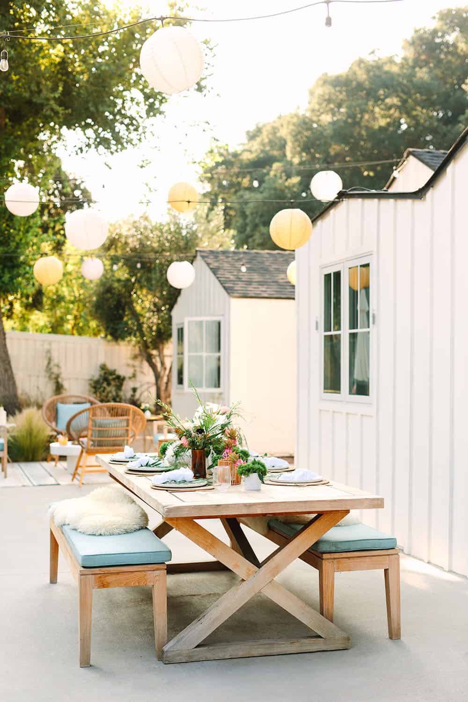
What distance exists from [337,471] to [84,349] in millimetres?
8368

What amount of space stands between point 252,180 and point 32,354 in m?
12.5

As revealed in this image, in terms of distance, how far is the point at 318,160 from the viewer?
22.3m

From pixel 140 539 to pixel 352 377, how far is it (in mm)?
3280

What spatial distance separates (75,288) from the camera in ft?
64.5

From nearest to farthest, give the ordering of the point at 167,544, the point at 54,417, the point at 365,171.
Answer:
1. the point at 167,544
2. the point at 54,417
3. the point at 365,171

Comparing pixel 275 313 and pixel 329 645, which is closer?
pixel 329 645

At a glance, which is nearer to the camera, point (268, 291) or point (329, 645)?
point (329, 645)

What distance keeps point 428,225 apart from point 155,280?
37.1 feet

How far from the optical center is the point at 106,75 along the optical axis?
37.6 feet

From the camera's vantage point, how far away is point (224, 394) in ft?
39.8

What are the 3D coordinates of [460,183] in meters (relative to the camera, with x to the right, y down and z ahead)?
(1.52, -1.13, 5.31)

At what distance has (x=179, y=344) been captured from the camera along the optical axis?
13.7 metres

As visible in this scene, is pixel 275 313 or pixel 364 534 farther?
pixel 275 313

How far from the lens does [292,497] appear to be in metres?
3.79

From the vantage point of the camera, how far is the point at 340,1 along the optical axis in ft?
15.0

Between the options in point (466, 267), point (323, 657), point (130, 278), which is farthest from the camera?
point (130, 278)

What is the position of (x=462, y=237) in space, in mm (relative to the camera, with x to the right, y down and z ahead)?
(1523, -759, 5273)

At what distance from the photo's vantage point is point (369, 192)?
6062 millimetres

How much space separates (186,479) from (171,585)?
3.95 feet

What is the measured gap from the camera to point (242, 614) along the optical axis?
440 cm

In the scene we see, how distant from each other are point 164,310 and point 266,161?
9156 millimetres

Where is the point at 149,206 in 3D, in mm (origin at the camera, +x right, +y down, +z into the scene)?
(-1780, -3042, 16672)
